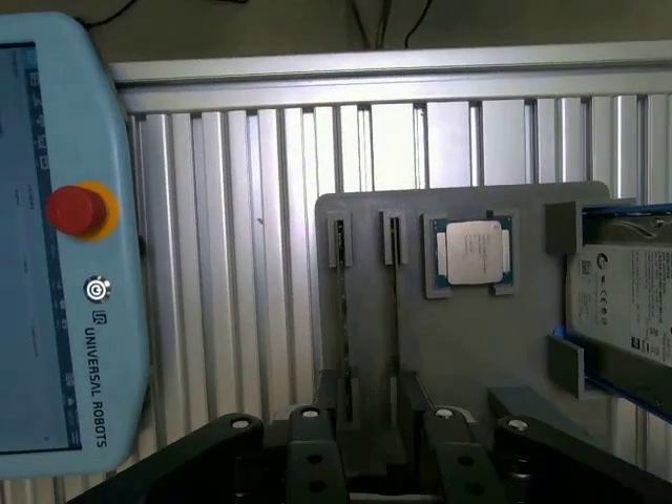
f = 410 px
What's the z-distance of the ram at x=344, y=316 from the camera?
The ram at x=344, y=316 sits about 29 cm away.

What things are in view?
Teach pendant, processor chip, hard drive, two upright thin boards, grey holder plate, metal table, gripper

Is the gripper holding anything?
It's unclear; its fingers are near the thin boards

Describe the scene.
A dark gripper reaches over a grey plate holding computer parts, including a silver processor chip and two thin upright boards, with a hard drive in a blue-edged holder at the right. The plate sits on a ridged metal table. A light blue Universal Robots teach pendant with a red stop button lies on the left.

